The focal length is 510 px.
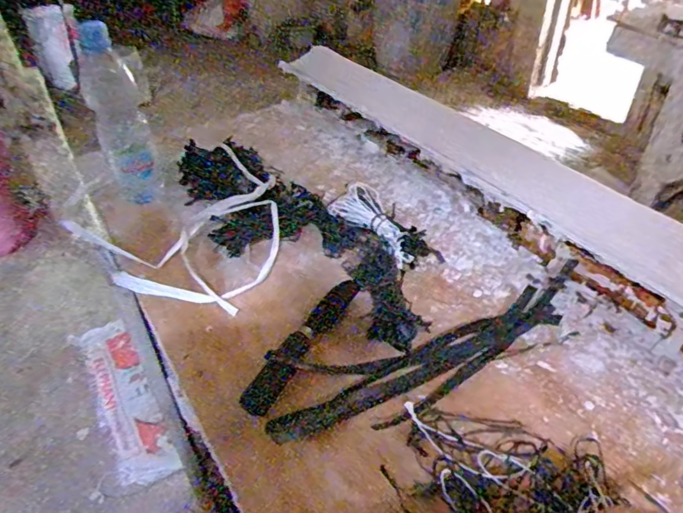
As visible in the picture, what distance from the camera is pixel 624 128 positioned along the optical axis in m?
2.389

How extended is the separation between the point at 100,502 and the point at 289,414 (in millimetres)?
1007

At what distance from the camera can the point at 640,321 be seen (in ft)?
1.851

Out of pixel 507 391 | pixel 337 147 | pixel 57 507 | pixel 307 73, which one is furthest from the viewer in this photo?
pixel 57 507

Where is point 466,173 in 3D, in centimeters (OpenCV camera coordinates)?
(17.2, -11.4, 70.4)

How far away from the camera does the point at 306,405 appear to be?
0.480 m

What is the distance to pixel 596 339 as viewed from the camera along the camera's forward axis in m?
0.553

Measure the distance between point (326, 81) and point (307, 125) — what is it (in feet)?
0.380

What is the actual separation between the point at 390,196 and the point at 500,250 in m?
0.186

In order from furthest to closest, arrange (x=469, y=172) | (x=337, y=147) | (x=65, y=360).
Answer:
(x=65, y=360), (x=337, y=147), (x=469, y=172)

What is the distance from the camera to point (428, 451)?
1.489 feet

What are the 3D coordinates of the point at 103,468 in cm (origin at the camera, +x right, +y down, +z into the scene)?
(-58.3, 52.0, 125.2)

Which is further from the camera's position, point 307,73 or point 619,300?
point 307,73

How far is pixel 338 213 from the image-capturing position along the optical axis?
0.679m

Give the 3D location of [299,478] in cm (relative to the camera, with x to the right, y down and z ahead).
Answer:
(-3.6, 19.2, 44.2)

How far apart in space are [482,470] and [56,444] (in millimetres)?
1221

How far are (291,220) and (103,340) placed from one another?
109.8 cm

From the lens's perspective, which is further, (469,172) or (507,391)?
(469,172)

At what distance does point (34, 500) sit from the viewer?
3.974 feet

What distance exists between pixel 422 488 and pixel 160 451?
101.2 centimetres

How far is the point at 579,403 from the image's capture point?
0.497m

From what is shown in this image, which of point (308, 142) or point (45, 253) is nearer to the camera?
point (308, 142)

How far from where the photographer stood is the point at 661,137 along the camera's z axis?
54.16 inches
